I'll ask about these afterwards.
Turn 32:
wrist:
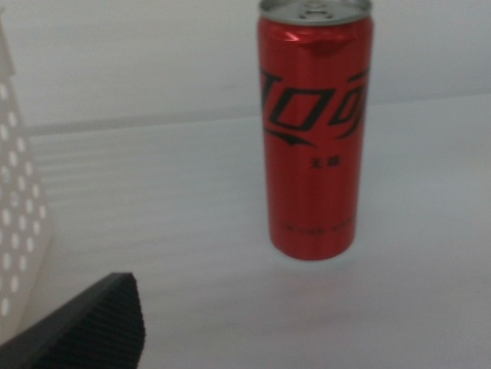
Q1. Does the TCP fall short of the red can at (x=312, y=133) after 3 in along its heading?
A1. Yes.

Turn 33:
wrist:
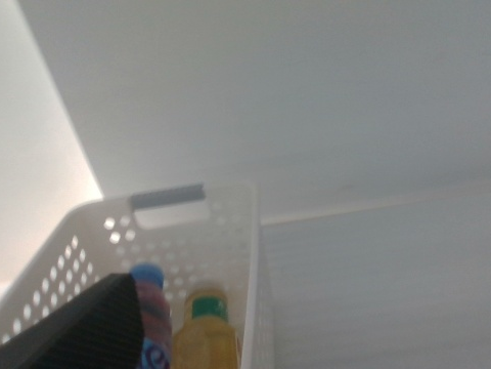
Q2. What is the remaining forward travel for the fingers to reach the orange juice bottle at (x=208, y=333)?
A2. ~8.2 in.

